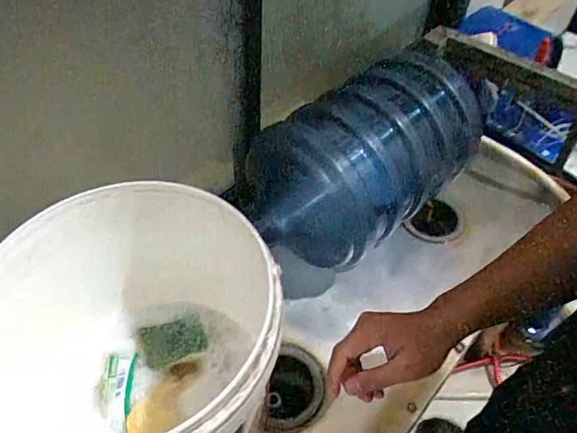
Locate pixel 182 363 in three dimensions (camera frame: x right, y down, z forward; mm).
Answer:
(-149, 207, 685)

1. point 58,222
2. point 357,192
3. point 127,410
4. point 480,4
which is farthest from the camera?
point 480,4

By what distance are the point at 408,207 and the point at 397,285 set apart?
0.472 ft

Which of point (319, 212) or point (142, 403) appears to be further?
point (319, 212)

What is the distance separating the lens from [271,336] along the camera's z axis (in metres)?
0.462

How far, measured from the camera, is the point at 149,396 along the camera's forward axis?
64.3 cm

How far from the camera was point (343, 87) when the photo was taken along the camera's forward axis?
2.564ft

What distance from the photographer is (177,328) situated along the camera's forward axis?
71.5cm

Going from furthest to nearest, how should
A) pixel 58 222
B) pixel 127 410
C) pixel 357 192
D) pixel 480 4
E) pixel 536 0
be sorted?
pixel 536 0 → pixel 480 4 → pixel 357 192 → pixel 127 410 → pixel 58 222

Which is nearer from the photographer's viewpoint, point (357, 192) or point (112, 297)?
point (112, 297)

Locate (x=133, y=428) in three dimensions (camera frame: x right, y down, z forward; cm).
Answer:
(-19.5, 26.7, 61.1)

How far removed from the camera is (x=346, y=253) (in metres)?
0.856

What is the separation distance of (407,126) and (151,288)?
1.621 ft

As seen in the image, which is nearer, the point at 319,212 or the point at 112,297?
the point at 112,297

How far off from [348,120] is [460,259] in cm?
33.5

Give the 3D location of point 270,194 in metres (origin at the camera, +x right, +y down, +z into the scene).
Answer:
(-0.030, -0.036, 0.792)

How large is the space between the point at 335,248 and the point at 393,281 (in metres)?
0.124

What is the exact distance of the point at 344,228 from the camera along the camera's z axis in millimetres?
855

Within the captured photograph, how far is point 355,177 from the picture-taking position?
833mm

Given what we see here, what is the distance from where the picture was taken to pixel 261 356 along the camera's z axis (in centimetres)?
44.6

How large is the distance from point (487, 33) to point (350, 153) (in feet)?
1.692

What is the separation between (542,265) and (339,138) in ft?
1.243

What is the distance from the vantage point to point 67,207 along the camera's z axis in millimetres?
544
